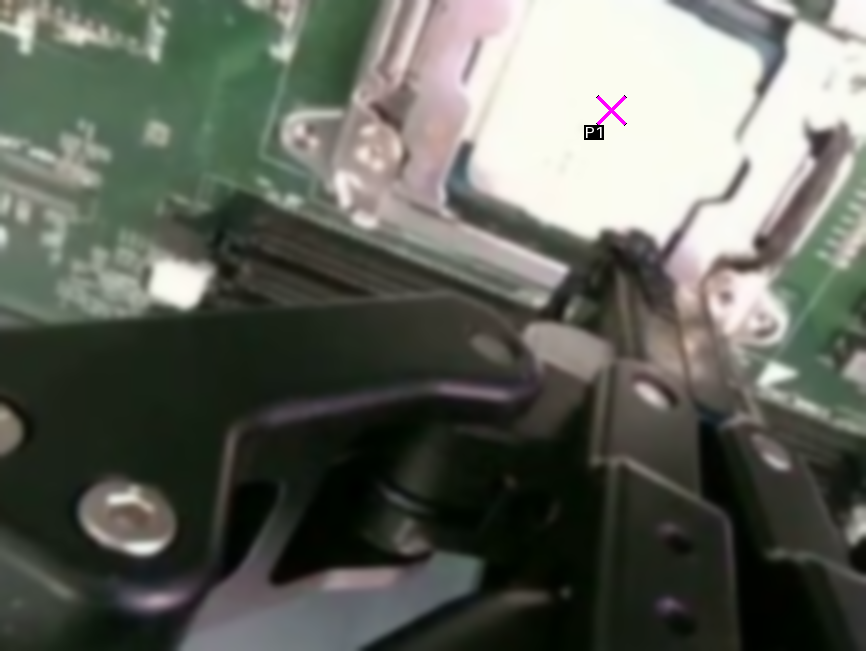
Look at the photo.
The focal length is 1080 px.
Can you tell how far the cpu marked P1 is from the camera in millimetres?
182 mm
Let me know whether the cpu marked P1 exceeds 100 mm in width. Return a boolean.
false
